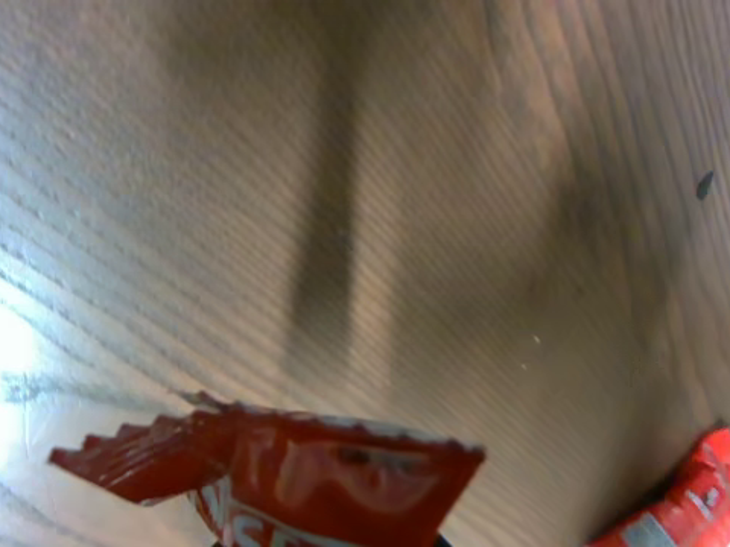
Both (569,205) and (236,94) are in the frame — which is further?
(569,205)

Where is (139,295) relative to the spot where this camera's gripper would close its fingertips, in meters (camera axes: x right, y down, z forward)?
(-0.072, -0.026, 0.075)

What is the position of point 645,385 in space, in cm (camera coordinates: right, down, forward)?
(19.8, 7.9, 36.3)

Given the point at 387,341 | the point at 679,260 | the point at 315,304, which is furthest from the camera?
the point at 679,260

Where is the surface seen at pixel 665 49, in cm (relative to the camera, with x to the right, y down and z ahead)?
(13.8, -10.4, 23.7)

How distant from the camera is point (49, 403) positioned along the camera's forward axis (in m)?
0.17

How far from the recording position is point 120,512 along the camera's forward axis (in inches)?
8.06

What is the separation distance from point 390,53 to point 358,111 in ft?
0.07

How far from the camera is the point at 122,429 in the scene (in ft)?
0.62

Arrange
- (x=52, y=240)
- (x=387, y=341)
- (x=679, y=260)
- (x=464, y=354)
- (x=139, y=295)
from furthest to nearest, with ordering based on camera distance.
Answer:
(x=679, y=260) > (x=464, y=354) > (x=387, y=341) > (x=139, y=295) > (x=52, y=240)

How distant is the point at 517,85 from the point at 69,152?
0.17 metres

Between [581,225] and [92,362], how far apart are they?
235 mm

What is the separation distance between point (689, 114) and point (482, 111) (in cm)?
13.3

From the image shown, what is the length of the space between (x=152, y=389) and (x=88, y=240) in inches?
2.58

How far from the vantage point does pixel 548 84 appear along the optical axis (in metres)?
0.21

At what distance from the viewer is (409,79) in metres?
0.18

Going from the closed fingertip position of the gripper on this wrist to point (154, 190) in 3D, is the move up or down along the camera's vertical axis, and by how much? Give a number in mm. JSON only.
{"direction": "up", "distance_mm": 61}

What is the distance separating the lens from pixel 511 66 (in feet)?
0.67

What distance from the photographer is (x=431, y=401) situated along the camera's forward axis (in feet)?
0.87

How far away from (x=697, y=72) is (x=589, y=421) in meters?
0.22

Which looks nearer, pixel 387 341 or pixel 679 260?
pixel 387 341

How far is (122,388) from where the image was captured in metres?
0.18

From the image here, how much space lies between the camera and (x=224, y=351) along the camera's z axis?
0.640 ft

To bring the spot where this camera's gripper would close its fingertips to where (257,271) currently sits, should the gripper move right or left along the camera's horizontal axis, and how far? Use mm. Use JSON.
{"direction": "left", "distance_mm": 33}

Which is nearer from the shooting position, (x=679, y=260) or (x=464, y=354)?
(x=464, y=354)

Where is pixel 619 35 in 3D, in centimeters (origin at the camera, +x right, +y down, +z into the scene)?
(11.0, -10.4, 22.2)

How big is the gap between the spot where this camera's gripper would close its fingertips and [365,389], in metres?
0.15
